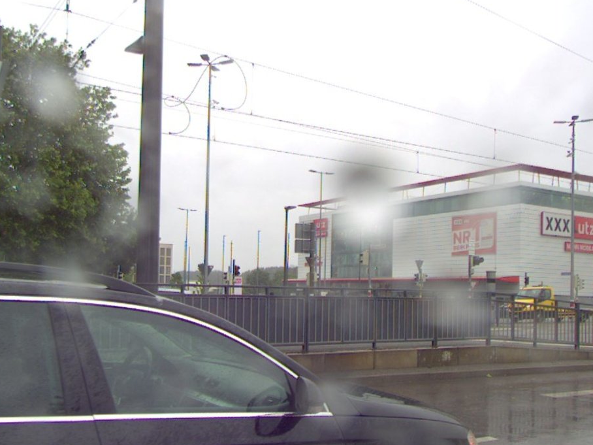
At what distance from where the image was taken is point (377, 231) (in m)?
27.0

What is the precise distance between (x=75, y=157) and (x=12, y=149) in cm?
370

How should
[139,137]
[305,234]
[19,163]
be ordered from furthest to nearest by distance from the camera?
[305,234], [19,163], [139,137]

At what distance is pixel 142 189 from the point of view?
8.80 m

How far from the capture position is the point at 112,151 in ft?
126

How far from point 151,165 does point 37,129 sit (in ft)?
99.5

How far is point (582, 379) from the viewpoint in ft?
22.6

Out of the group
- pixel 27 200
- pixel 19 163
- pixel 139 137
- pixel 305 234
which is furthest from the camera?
pixel 305 234

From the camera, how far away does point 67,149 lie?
35410 mm

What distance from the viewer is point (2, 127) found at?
37846 mm

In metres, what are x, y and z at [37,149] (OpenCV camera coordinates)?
(-14.54, -3.93, 34.98)

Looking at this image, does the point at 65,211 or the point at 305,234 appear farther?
the point at 305,234

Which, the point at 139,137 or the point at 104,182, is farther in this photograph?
the point at 104,182

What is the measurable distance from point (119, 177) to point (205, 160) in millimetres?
6192

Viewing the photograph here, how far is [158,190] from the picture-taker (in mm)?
8765

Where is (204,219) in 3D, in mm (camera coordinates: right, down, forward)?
(-5252, -128, 35527)

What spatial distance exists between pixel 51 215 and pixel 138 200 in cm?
2973

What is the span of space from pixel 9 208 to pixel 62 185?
3.21m

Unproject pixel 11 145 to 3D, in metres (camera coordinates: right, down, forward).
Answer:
(-15.74, -4.12, 34.26)

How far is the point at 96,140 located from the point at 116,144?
216 cm

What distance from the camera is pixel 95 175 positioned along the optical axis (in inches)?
1460

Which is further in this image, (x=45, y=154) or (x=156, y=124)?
(x=45, y=154)

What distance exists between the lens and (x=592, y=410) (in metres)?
6.77
